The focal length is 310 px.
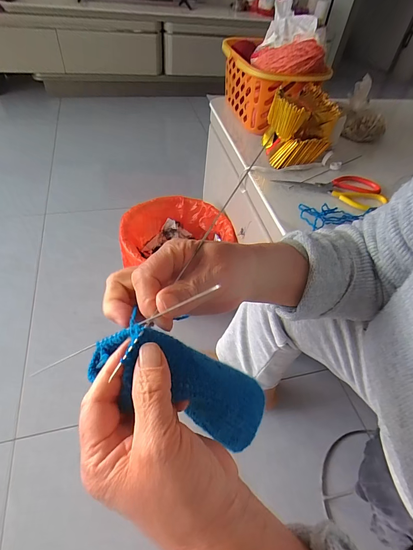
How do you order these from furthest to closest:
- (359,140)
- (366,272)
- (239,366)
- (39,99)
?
(39,99) → (359,140) → (239,366) → (366,272)

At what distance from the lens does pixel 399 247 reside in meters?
0.305

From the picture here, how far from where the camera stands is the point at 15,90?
6.518 ft

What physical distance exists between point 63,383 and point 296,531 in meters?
0.691

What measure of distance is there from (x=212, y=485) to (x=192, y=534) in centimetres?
2.2

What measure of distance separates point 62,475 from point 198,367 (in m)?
0.605

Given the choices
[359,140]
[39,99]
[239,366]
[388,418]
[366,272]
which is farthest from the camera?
[39,99]

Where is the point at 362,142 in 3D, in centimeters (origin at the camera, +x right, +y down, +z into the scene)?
(41.4, -35.0, 81.3)

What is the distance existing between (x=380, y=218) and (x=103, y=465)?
344 millimetres

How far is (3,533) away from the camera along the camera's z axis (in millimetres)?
580

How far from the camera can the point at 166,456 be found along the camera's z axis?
6.01 inches

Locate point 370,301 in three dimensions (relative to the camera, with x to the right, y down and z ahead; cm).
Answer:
(18.5, 3.0, 34.6)

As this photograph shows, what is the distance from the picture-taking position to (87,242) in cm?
111.5

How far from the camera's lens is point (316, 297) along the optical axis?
12.33 inches

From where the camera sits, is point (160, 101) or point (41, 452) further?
point (160, 101)

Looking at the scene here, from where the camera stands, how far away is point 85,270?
1.019 meters

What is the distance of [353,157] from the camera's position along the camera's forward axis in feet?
2.682

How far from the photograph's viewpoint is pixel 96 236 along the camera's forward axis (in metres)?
1.151

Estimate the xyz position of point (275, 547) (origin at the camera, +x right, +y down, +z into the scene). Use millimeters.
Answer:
(38, 148, 166)

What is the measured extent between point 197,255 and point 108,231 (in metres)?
1.043

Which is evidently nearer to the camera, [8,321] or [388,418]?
[388,418]

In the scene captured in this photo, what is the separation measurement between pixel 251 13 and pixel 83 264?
2.110 metres
